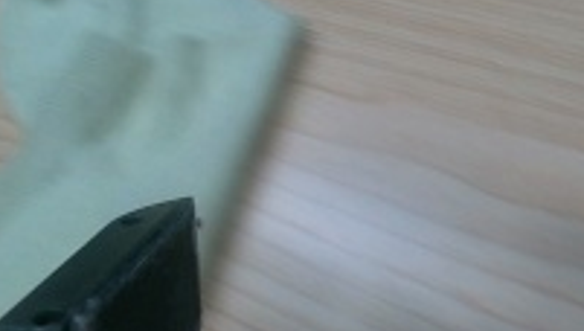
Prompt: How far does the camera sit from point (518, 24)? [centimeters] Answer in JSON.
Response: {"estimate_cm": 17.6}

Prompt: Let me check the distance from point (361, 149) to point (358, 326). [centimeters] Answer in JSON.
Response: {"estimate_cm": 4.8}

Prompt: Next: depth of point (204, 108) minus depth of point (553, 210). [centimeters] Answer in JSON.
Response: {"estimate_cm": 4.2}

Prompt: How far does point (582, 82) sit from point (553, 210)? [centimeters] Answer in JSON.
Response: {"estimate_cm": 4.0}

